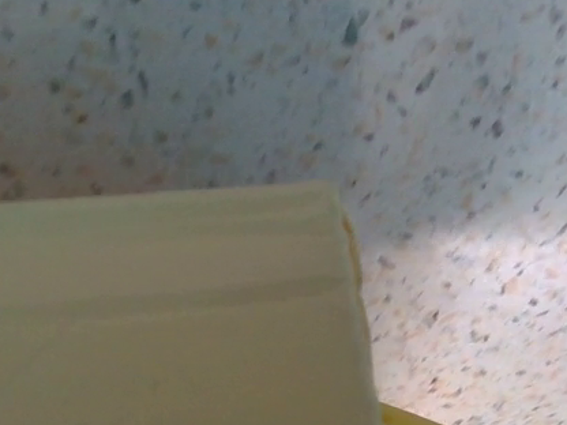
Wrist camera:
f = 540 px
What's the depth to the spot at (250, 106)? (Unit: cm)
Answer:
Somewhere near 9.2 centimetres.
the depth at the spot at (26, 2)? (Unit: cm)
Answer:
8.0 centimetres.
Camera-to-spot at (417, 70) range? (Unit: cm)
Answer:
Estimated at 9.2 centimetres.
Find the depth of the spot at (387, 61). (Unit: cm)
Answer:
Roughly 9.0 centimetres from the viewpoint.
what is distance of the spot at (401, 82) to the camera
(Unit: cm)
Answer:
It's roughly 9.2 centimetres from the lens.
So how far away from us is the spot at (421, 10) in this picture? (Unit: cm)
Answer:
Roughly 8.7 centimetres.
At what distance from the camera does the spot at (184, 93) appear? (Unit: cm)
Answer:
Maybe 9.0 centimetres.
